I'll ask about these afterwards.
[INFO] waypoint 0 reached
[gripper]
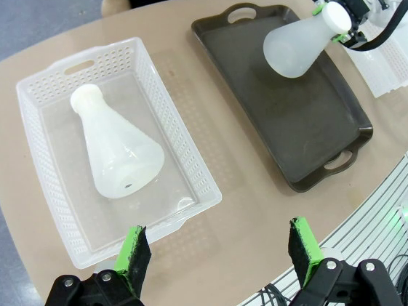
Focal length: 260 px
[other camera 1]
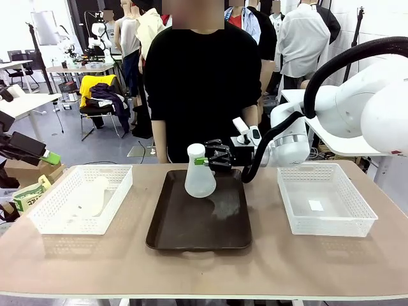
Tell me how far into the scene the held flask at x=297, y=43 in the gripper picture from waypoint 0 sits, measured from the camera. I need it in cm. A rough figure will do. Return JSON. {"value_cm": 41}
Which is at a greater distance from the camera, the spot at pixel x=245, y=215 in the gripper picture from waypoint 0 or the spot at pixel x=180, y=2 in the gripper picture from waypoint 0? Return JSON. {"value": "spot at pixel x=180, y=2 in the gripper picture from waypoint 0"}
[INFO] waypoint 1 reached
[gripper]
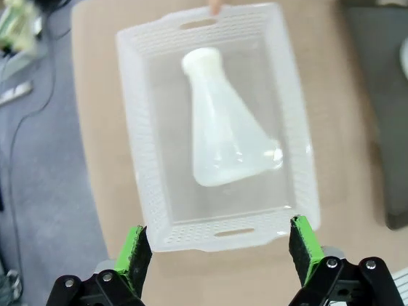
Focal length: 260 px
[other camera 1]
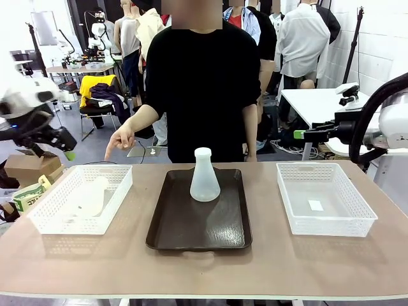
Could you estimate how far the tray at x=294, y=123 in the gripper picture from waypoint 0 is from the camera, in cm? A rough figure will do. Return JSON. {"value_cm": 49}
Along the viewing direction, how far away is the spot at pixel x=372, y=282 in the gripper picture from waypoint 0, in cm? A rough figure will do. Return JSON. {"value_cm": 8}
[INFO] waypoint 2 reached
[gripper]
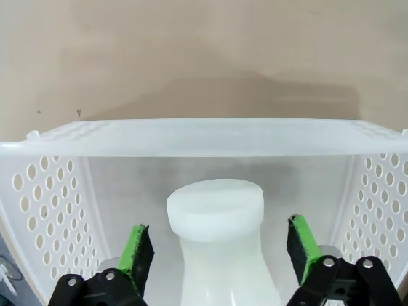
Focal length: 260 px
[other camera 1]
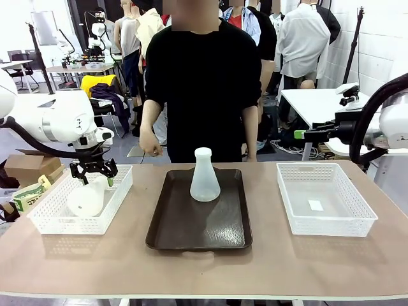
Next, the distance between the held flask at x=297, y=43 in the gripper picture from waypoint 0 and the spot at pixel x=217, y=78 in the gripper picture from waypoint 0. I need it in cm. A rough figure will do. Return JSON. {"value_cm": 16}
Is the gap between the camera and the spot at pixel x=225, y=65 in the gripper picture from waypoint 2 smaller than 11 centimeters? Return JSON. {"value": false}
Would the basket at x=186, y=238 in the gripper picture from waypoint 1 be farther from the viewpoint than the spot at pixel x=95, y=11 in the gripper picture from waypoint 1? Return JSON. {"value": false}
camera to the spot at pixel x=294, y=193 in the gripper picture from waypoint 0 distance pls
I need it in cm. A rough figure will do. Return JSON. {"value_cm": 45}
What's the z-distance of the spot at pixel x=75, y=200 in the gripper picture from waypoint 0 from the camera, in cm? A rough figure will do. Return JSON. {"value_cm": 37}
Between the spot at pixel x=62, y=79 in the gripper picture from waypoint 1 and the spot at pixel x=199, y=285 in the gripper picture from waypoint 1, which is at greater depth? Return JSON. {"value": "spot at pixel x=62, y=79 in the gripper picture from waypoint 1"}
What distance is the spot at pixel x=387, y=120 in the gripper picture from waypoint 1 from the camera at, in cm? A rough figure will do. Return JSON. {"value_cm": 35}
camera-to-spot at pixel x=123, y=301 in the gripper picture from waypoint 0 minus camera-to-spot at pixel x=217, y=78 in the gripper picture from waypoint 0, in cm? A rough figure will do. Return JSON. {"value_cm": -40}
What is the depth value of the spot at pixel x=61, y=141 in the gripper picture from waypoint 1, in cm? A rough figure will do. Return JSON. {"value_cm": 130}
